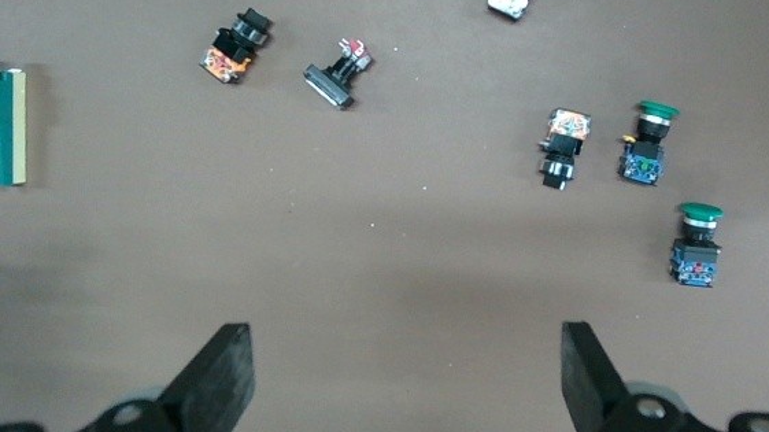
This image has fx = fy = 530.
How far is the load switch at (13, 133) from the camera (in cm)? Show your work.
Physical size ≈ 12.2 cm
Endpoints: (13, 69), (13, 185)
Size in pixels = 185 - 69 = 116 px
Distance = focal length · physical size / size in pixels = 530 · 12.2 / 116 = 55.7 cm
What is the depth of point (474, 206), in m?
0.546
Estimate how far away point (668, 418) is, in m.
0.101
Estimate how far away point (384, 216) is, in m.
0.552
